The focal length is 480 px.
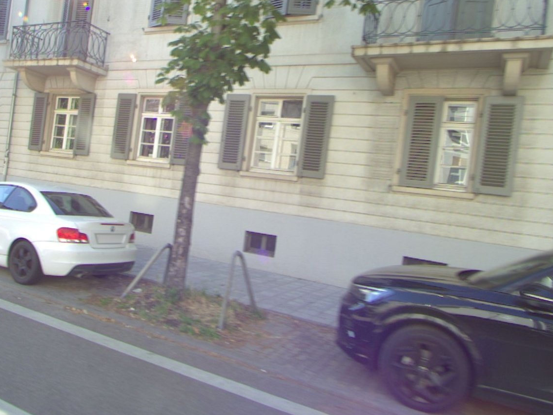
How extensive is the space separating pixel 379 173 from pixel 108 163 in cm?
697

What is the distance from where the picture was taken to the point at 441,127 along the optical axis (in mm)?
9477

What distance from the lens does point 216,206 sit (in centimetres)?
1105

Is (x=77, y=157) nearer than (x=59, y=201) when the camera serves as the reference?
No

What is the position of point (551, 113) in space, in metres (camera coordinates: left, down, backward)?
(-4.54, -1.53, -8.86)

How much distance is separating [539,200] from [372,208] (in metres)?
2.71

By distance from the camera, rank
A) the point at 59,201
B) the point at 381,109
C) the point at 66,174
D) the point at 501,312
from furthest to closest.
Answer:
the point at 66,174
the point at 381,109
the point at 59,201
the point at 501,312

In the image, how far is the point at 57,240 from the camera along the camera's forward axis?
621cm

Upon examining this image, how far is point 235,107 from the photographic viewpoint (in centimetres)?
1095

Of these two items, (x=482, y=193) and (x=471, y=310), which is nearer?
(x=471, y=310)

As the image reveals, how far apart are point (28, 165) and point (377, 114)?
10.1m

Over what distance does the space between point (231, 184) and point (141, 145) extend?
3.05 m

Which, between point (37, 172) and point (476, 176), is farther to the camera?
point (37, 172)

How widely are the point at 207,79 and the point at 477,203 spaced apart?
18.8 feet

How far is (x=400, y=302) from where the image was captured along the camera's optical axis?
445 cm

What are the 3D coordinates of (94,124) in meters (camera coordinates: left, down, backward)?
(4.99, -2.19, -12.62)

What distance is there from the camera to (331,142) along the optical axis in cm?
1019

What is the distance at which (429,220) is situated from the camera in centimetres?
946

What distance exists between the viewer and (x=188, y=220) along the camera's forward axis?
622 centimetres

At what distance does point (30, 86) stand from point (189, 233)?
9.74m

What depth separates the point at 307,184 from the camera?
10.3 metres

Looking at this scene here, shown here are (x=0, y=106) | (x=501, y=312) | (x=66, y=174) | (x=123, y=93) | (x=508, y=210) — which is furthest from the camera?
(x=0, y=106)

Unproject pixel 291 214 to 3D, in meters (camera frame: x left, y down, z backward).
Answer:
(-0.29, 0.14, -10.43)
